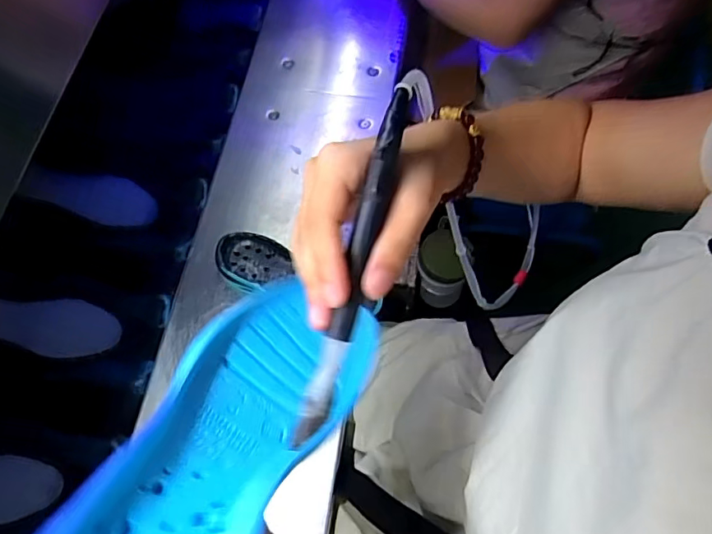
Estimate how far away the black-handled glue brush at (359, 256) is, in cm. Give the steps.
Edge pixels: (407, 87), (306, 441)
Real size parallel to the image plane ≈ 17.5 cm
Apparent size = √((407 - 306)² + (441 - 87)²) = 368 px
Focal length ≈ 520 px
Distance = focal length · real size / apparent size = 520 · 17.5 / 368 = 24.7 cm
